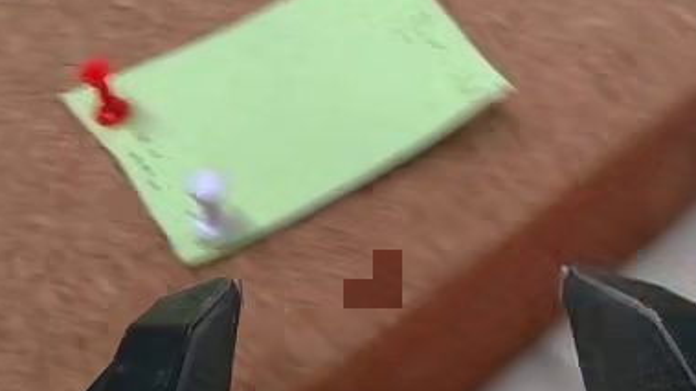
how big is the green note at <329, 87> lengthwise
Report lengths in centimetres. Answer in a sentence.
Lengthwise, the green note at <329, 87> comes in at around 8.3 centimetres.
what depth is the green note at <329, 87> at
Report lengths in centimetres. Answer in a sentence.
From where the picture was taken, the green note at <329, 87> is about 15.9 centimetres away.
